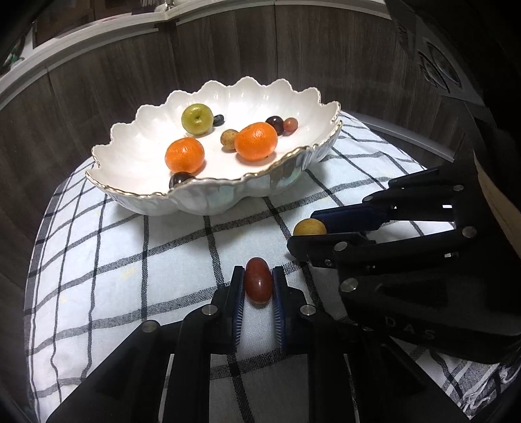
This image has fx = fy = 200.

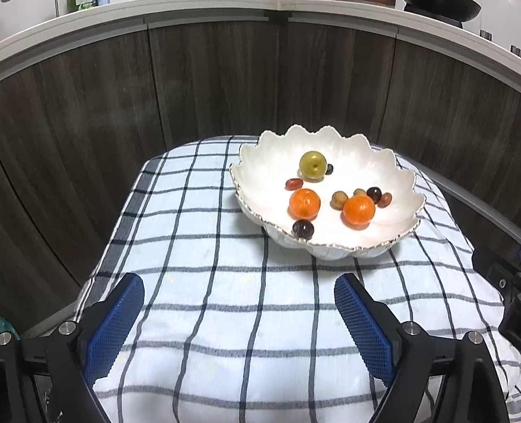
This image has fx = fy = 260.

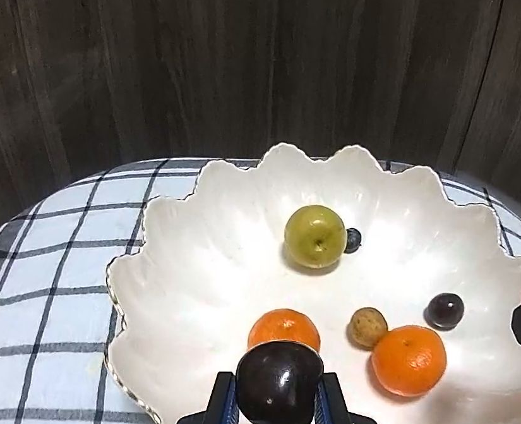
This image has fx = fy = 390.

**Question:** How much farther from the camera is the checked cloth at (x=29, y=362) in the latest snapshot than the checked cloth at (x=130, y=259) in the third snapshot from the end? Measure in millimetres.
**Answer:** 81 mm

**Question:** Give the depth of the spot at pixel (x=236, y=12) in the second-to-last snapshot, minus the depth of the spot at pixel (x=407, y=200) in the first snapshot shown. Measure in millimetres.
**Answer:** 447 mm

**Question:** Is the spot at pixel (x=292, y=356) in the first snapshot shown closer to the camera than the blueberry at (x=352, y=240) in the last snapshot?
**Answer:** yes

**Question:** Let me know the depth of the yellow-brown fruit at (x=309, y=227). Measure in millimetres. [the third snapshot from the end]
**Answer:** 132 mm

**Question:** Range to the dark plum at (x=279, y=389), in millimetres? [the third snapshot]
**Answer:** 99 mm

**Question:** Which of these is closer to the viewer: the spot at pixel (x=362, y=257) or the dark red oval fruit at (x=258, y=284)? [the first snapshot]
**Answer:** the spot at pixel (x=362, y=257)

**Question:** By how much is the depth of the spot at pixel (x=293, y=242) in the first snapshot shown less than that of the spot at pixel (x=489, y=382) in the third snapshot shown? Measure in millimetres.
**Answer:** 73 mm

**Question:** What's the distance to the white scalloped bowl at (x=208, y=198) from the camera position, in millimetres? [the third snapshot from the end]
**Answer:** 117 mm

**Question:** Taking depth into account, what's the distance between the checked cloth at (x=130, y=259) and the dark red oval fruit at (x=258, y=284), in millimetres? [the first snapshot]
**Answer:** 120 mm

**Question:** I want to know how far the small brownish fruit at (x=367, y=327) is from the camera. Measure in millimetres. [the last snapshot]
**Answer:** 234 mm

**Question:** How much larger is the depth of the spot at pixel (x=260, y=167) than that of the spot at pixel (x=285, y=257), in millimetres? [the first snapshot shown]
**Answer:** 61 mm

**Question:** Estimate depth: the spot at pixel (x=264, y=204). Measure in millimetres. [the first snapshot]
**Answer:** 183 mm

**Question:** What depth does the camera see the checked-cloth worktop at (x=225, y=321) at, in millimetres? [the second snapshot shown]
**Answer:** 249 mm

